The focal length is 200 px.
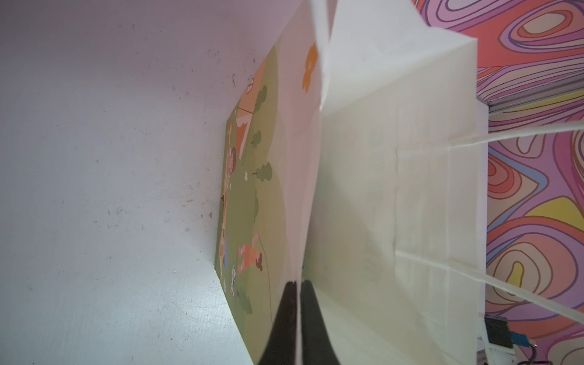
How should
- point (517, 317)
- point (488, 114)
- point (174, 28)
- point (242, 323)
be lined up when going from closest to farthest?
point (242, 323)
point (174, 28)
point (517, 317)
point (488, 114)

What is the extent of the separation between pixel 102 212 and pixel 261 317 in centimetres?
25.7

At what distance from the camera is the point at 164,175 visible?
0.282m

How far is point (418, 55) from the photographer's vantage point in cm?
13.4

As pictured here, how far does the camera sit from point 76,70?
0.249 m

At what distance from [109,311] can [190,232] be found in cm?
12.1

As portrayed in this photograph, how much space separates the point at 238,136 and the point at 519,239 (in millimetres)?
864

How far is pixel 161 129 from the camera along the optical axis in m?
0.283

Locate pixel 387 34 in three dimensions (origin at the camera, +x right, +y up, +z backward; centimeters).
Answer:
(5.3, 7.7, -11.5)

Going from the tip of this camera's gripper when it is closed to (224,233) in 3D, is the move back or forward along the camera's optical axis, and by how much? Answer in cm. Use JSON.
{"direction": "forward", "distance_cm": 14.8}

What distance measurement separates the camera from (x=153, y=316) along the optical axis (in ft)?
0.886

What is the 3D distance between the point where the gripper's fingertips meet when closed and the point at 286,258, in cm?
1.6

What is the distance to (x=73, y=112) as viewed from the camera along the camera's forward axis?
0.807 feet

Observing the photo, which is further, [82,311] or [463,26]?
[463,26]

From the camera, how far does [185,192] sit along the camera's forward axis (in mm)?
292

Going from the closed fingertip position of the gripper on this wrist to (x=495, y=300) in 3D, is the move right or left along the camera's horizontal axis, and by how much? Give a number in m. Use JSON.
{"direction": "right", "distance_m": 0.632}

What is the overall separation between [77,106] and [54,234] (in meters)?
0.144

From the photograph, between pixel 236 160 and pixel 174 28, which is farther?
pixel 174 28

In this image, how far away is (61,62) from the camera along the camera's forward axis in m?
0.243

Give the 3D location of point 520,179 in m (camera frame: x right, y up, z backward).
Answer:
(0.706, -0.002, -0.634)

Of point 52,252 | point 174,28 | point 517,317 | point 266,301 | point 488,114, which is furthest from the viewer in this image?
point 488,114

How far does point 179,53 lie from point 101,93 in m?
0.111

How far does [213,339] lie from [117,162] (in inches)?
10.47

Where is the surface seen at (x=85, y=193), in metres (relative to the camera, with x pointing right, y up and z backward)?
(-0.252, -0.016, -0.247)

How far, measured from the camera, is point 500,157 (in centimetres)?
68.7

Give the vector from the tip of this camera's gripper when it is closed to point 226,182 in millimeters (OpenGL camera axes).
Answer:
(-84, 46, -166)

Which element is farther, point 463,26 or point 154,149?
point 463,26
